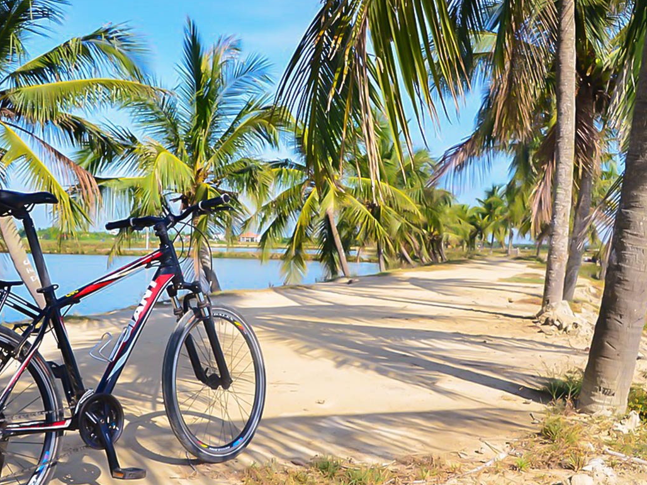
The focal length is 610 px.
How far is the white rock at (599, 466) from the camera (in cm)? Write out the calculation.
Opposite edges: (585, 464), (616, 475)
Real span ≈ 17.1 cm
Span in the image = √((616 − 585)² + (475 − 464)²) = 33 px
Distance from the camera = focal length × real span / span in the image = 610 × 17.1 / 33 = 316.1 cm
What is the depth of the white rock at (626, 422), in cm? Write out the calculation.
Opposite edges: (614, 430), (637, 413)
Real span ≈ 18.9 cm
Span in the image = √((637 − 614)² + (430 − 413)²) = 29 px
Distance from the camera = focal length × real span / span in the image = 610 × 18.9 / 29 = 397.6 cm
